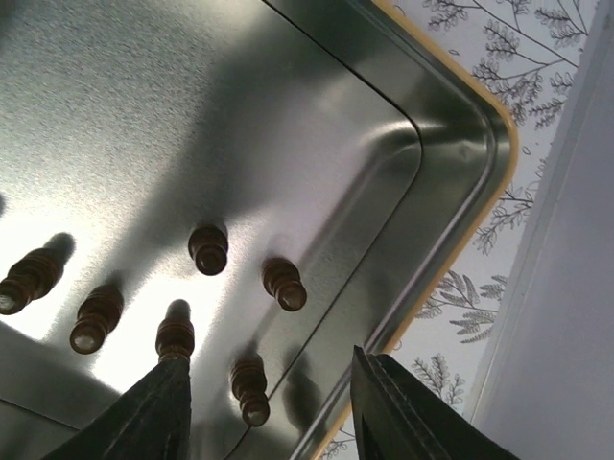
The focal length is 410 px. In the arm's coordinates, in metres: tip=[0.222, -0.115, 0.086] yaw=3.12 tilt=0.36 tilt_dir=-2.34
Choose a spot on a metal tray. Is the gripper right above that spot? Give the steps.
Metal tray: at (149, 117)
Going straight down, the gripper lands at: (236, 283)
Error right in the picture ≈ -0.030 m
Error up in the picture ≈ 0.065 m
Picture right, in the arm's axes = (cos(yaw), sin(yaw)) = (cos(3.12), sin(3.12)) = (-1.000, 0.022)
Picture up, in the arm's axes = (-sin(yaw), cos(yaw)) = (-0.022, -1.000)
Move = error right * picture right + error up * picture up = -0.030 * (-1.000, 0.022) + 0.065 * (-0.022, -1.000) = (0.029, -0.066) m
New position = tip + move = (0.222, -0.115) + (0.029, -0.066) = (0.251, -0.181) m
Distance to move = sqrt(0.029^2 + (-0.066)^2) = 0.072 m
Lined up (within 0.02 m)? 0.072 >= 0.02, so no
